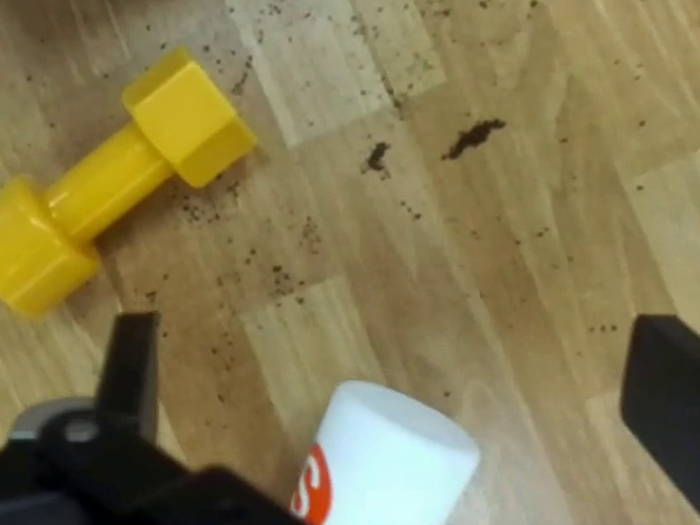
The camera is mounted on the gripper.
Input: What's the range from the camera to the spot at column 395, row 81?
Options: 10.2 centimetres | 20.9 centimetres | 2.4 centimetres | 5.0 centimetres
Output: 20.9 centimetres
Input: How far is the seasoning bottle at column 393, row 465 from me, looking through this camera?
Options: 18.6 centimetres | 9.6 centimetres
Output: 18.6 centimetres
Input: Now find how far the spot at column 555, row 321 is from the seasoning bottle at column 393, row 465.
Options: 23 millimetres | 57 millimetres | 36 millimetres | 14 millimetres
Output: 57 millimetres
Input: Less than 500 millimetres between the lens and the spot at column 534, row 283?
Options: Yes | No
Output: Yes
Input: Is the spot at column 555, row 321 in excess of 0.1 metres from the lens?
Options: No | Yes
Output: Yes
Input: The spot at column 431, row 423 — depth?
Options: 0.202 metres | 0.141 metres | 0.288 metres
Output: 0.202 metres
